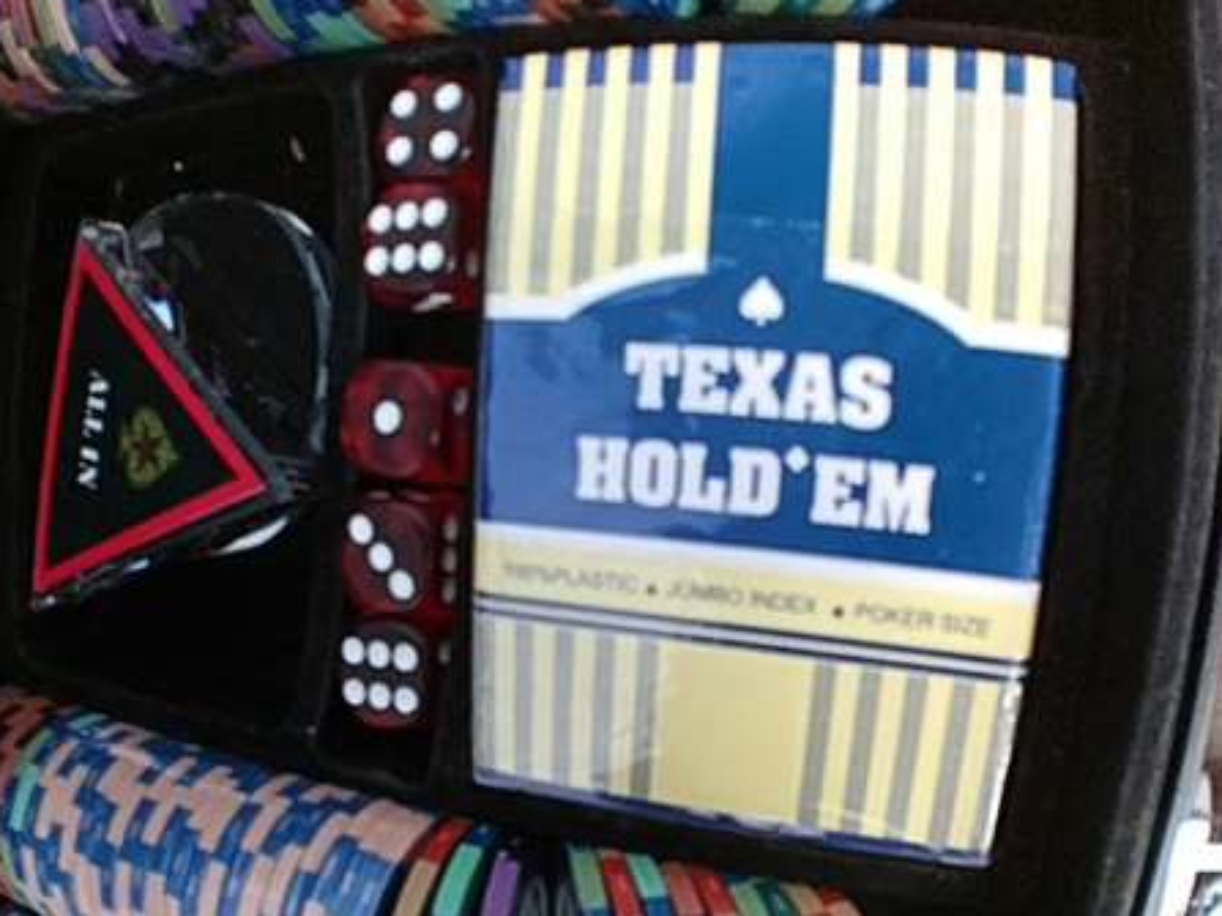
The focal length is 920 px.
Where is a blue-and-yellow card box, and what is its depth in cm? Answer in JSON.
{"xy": [777, 307], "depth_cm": 9.3}
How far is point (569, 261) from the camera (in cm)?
9.8
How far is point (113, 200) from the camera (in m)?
0.14
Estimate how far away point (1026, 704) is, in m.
0.10
